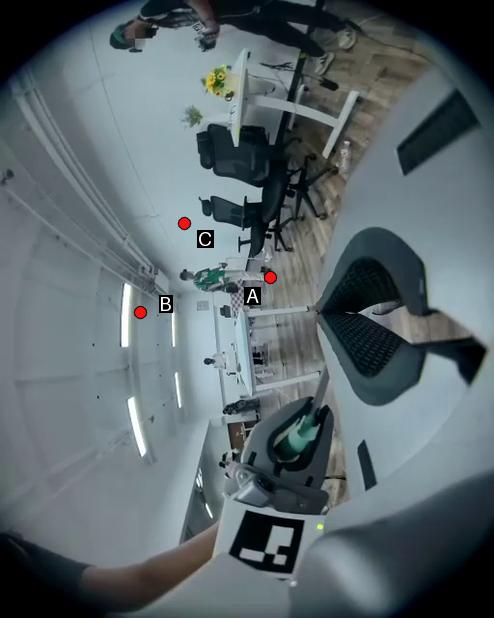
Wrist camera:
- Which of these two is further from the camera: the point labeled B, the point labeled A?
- The point labeled B
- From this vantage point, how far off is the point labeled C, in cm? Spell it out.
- Two hundred sixty-eight centimetres
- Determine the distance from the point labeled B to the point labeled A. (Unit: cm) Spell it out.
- Three hundred sixty-four centimetres
